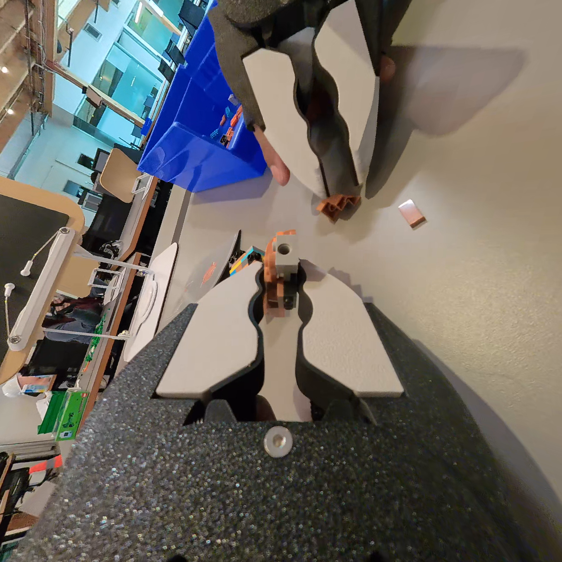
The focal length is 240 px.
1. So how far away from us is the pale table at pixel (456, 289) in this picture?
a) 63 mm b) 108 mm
b
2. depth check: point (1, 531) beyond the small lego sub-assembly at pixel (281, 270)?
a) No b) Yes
b
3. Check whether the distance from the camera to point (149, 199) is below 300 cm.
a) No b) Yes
b
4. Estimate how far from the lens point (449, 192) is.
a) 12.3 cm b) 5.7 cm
a
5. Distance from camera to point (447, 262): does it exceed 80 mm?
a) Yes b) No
a
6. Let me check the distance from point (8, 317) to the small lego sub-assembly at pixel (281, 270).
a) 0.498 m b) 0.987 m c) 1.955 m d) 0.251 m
a
